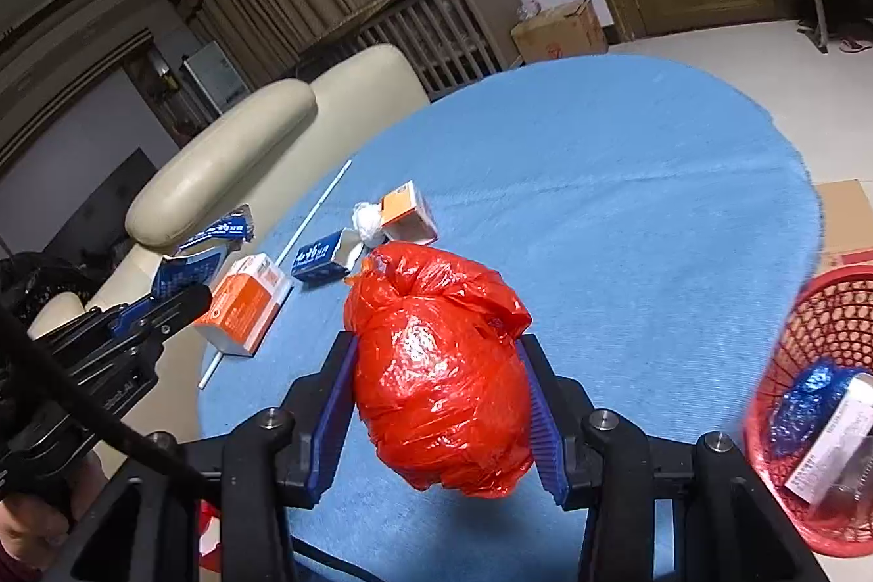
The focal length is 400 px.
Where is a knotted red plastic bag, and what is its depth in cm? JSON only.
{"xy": [442, 383], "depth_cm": 9.0}
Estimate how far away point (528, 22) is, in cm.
211.7
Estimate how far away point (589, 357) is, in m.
0.252
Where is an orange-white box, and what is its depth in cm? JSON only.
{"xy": [252, 294], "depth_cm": 50.1}
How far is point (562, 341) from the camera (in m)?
0.275
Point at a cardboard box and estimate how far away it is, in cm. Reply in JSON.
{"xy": [565, 29], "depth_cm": 194.5}
